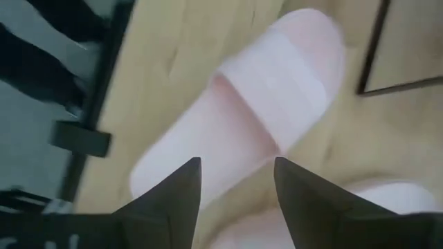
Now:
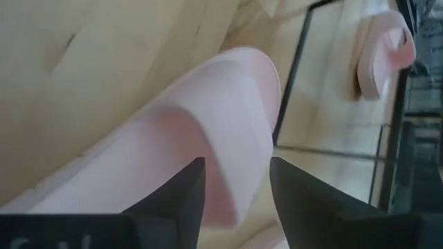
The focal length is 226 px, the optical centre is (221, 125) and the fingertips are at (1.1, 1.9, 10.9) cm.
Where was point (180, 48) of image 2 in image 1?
[241, 32]
